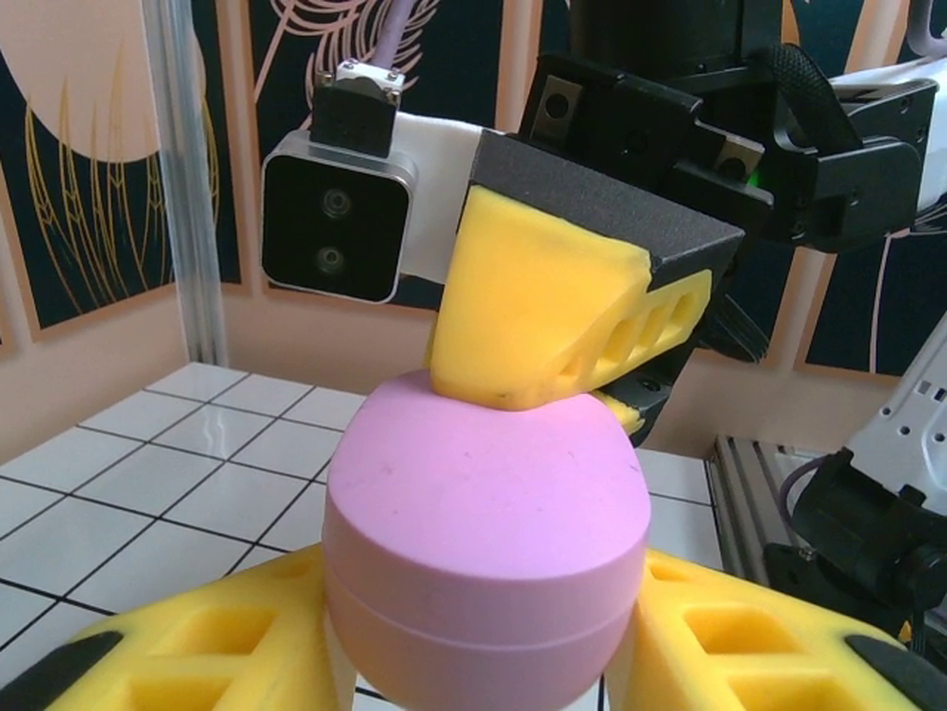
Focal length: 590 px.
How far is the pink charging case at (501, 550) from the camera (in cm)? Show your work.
Real size ≈ 3.7 cm
Edge pixels: (325, 530), (642, 567)
Size in pixels = √((642 - 325)² + (567 - 530)²) = 319 px
Depth = focal length × real size / size in pixels = 590 × 3.7 / 319 = 6.8 cm
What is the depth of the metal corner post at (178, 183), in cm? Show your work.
Real size ≈ 5.9 cm
Edge pixels: (162, 185), (209, 180)
Size in pixels = √((209 - 162)² + (185 - 180)²) = 47 px
Depth = focal length × real size / size in pixels = 590 × 5.9 / 47 = 74.1 cm
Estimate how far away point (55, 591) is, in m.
0.443
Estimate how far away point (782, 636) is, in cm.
6.4
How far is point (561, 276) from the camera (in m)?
0.091
